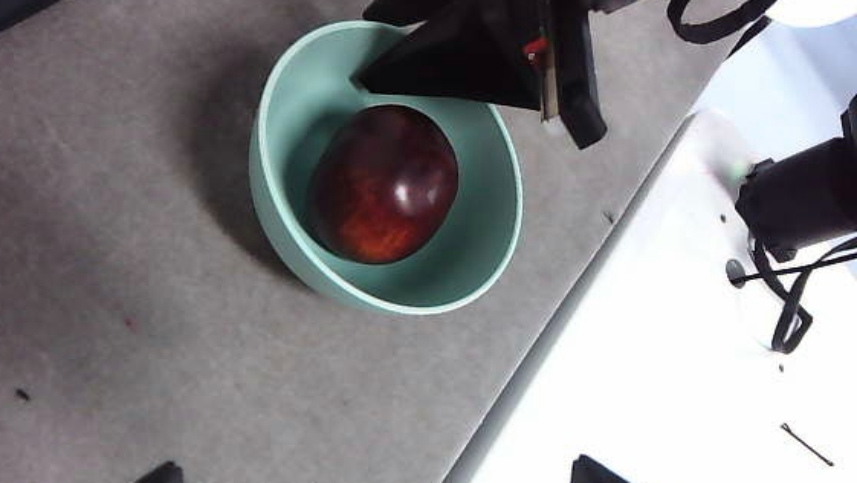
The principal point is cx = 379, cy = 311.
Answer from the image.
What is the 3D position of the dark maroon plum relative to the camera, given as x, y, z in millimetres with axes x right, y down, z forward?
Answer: (3, -52, 268)
